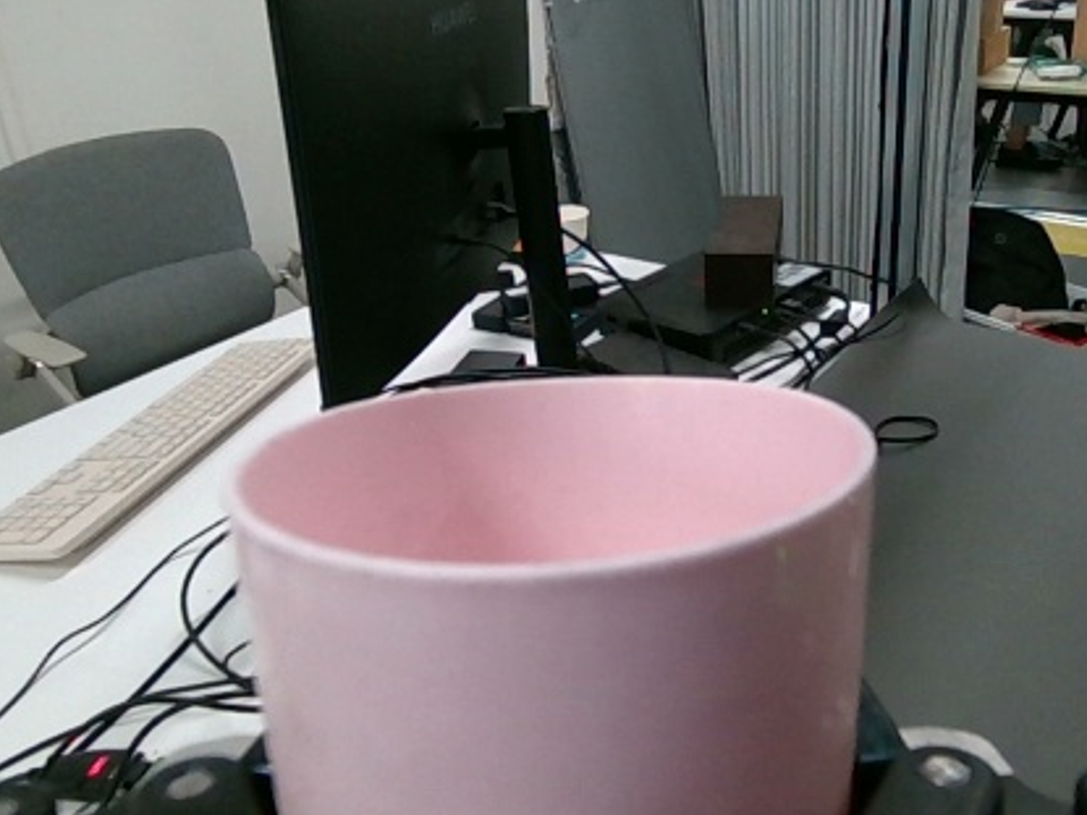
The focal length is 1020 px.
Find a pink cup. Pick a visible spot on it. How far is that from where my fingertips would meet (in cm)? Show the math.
Where the fingertips would meet: at (599, 711), depth ≈ 16.4 cm
Pink cup: at (559, 606), depth ≈ 8.0 cm
Forward = object depth - fingertip depth = 8.0 - 16.4 = -8.4 cm
Right of the fingertips ≈ 0.2 cm
Down from the fingertips ≈ -4.0 cm
Total distance = sqrt(forward^2 + right^2 + down^2) = sqrt((-8.4)^2 + 0.2^2 + (-4.0)^2) = 9.3 cm
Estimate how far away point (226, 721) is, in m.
0.693
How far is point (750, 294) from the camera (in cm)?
120.6
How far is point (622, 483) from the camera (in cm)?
14.2
